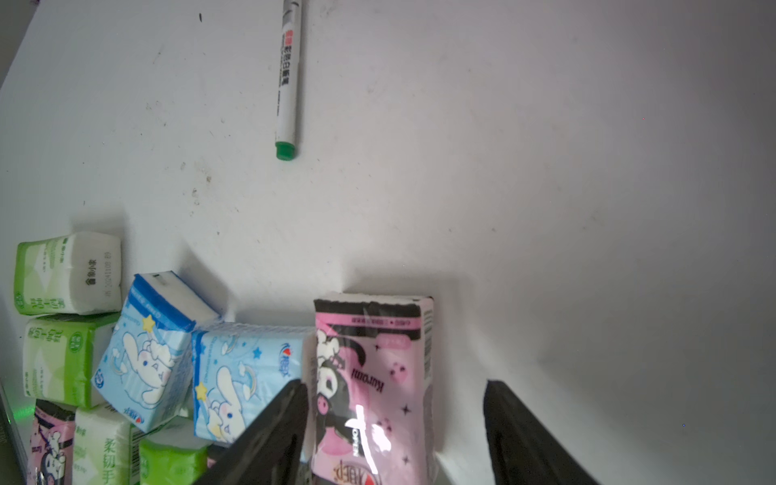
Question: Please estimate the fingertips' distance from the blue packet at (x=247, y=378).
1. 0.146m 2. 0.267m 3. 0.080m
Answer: 3

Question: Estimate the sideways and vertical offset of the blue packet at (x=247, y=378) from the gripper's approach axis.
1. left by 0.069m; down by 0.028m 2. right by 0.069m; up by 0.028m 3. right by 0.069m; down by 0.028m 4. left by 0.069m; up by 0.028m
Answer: 1

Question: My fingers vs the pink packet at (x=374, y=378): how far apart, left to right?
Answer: left by 0.006m

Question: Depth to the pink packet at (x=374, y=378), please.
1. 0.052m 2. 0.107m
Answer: 2

